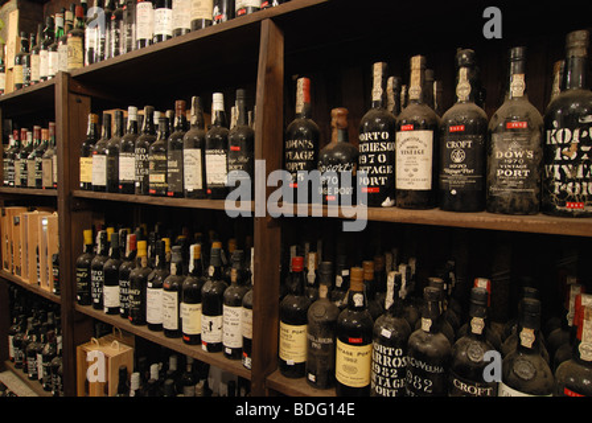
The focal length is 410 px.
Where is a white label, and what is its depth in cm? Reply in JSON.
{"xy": [414, 160], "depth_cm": 79.5}
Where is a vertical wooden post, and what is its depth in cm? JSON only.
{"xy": [267, 222], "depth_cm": 91.7}
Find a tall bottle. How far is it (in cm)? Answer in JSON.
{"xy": [514, 147], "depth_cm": 71.3}
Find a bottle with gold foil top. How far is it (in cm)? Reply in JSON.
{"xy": [463, 143], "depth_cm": 75.4}
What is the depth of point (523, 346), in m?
0.738
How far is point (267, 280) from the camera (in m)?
0.930
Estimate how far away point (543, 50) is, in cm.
90.7
